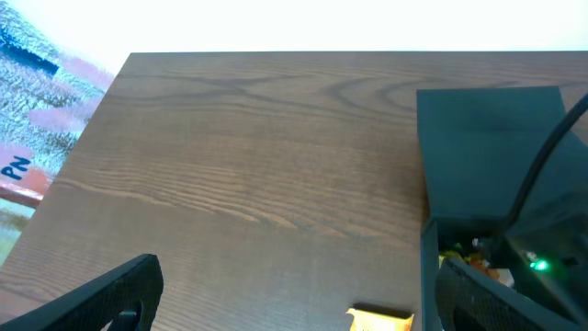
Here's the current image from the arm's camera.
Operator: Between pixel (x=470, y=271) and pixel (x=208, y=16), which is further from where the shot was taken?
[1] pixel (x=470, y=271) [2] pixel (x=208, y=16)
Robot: 2
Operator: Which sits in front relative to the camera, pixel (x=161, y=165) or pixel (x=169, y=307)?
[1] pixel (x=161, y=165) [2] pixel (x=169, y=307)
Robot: 2
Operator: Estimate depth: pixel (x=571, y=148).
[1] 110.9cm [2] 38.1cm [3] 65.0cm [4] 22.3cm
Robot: 2
